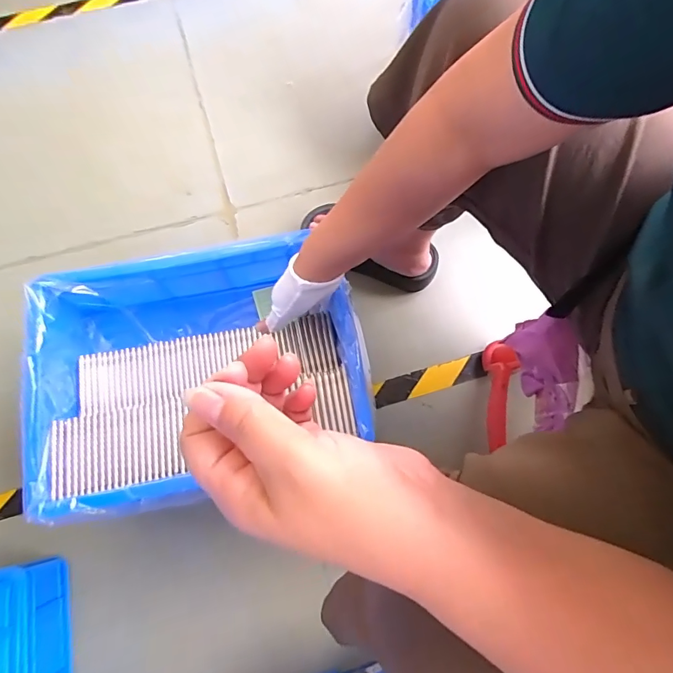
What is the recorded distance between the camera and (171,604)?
67.1 centimetres

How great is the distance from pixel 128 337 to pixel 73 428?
168mm

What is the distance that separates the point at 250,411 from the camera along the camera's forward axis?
182 millimetres

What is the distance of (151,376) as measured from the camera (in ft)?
1.943

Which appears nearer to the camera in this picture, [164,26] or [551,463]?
[551,463]

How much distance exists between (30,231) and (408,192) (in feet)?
2.428

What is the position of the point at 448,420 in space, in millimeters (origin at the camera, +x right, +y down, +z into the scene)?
(187, 140, 716)

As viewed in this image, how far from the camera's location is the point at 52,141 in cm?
73.7

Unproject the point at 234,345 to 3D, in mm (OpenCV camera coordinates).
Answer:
(-144, 13, 603)

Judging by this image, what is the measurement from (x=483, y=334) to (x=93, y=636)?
74.9cm

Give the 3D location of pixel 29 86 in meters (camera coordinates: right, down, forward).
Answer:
(-0.695, -0.566, 0.969)

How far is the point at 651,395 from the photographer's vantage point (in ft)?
0.962

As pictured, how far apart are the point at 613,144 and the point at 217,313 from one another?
1.708 ft

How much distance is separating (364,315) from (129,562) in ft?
1.877

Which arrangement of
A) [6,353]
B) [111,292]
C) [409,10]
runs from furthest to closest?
[6,353] > [409,10] > [111,292]

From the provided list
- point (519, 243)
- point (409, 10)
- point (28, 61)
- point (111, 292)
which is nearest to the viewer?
point (519, 243)

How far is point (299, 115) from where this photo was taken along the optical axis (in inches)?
35.12

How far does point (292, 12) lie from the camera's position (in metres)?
0.965

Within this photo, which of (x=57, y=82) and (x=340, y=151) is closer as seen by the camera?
(x=340, y=151)

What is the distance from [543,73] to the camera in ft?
0.820

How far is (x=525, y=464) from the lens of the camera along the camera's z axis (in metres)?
0.325

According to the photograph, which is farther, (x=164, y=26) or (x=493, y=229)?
(x=164, y=26)

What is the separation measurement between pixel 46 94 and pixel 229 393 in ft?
3.818
